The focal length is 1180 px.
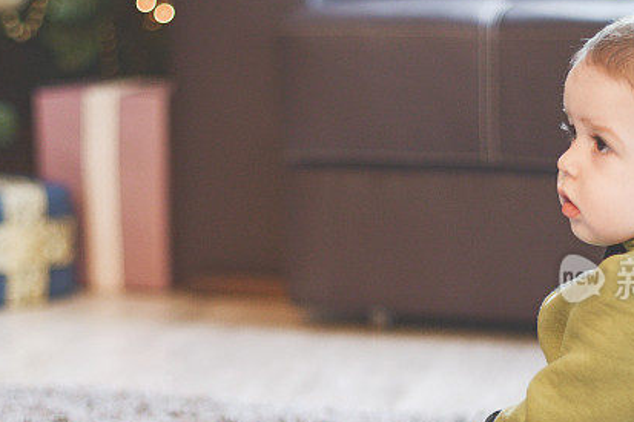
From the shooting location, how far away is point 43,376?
1612mm

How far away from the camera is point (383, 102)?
176 centimetres

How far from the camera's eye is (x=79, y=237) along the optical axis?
2.16 metres

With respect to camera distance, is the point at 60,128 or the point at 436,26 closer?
the point at 436,26

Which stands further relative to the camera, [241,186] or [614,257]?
[241,186]

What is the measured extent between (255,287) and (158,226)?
21 centimetres

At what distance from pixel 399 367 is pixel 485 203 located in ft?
0.91

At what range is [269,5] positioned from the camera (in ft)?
6.30

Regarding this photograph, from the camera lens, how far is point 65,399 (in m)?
1.47

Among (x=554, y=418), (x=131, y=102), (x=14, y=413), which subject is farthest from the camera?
(x=131, y=102)

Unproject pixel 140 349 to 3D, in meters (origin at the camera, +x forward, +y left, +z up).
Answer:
(1.75, 0.26, -0.21)

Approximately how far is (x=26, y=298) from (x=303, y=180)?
21.9 inches

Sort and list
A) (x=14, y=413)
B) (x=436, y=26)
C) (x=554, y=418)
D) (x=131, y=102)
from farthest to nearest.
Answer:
(x=131, y=102), (x=436, y=26), (x=14, y=413), (x=554, y=418)

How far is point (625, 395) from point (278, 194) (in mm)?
1141

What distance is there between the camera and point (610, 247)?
1.01m

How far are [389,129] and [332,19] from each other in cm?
19

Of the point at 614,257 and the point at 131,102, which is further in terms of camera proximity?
the point at 131,102

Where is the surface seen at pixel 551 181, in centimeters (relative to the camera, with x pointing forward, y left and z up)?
(169, -33, 4)

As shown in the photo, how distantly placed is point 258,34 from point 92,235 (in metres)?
0.50

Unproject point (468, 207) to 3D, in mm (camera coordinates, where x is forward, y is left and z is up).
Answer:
(1751, -224, 4)

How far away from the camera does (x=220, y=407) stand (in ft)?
4.72

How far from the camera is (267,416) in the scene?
4.62 ft

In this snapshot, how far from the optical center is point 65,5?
2.15 m
